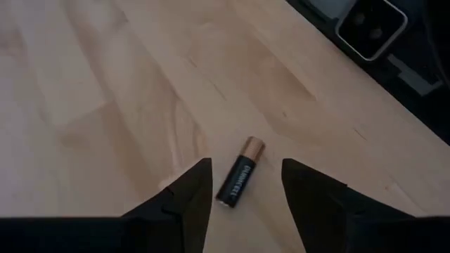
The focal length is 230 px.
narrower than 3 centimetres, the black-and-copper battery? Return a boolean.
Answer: true
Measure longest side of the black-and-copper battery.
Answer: 5.1 centimetres, roughly.
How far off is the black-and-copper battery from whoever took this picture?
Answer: Close to 15.0 centimetres.
